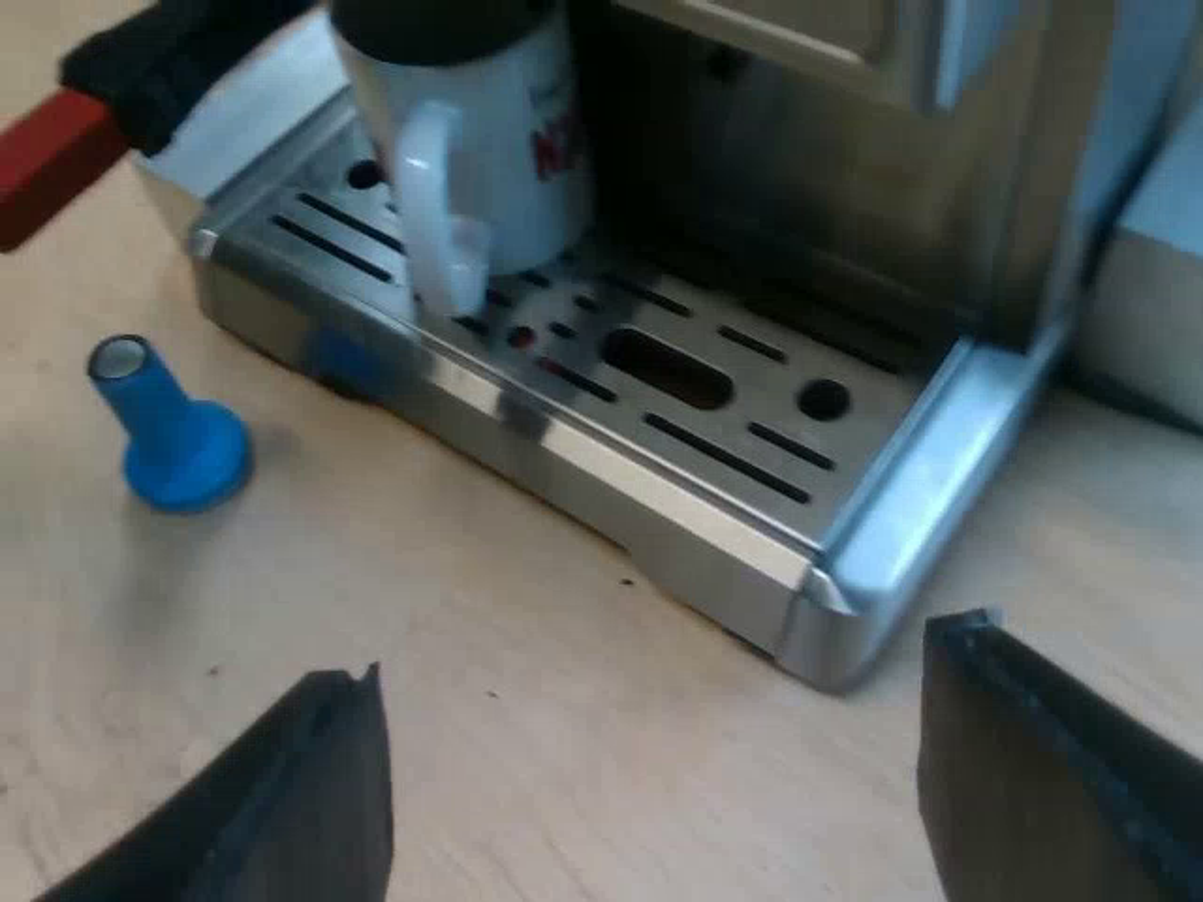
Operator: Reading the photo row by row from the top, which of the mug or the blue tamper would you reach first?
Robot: the mug
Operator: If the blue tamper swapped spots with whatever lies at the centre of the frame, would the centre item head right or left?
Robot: left
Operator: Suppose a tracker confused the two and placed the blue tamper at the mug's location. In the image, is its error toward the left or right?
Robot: right
